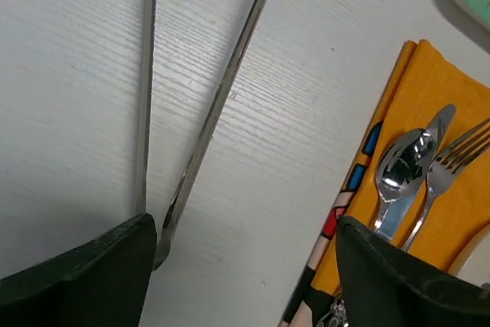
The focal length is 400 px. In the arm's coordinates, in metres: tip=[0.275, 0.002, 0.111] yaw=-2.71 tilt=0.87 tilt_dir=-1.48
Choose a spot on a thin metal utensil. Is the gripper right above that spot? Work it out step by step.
Thin metal utensil: at (183, 189)
Spot straight below the gripper: (192, 194)
Offset right in the image ≈ -0.005 m
Offset up in the image ≈ 0.003 m
Image right, in the arm's axes = (cos(yaw), sin(yaw)) = (cos(-2.71), sin(-2.71)) = (-0.908, -0.418)
Image up, in the arm's axes = (-sin(yaw), cos(yaw)) = (0.418, -0.908)
Move = offset right × image right + offset up × image up = -0.005 × (-0.908, -0.418) + 0.003 × (0.418, -0.908) = (0.006, -0.001) m
New position = tip + move = (0.275, 0.002) + (0.006, -0.001) = (0.281, 0.001) m
Length of the move = √(0.006² + (-0.001)²) = 0.006 m
Lined up (within 0.02 m)? 0.006 < 0.02, so yes
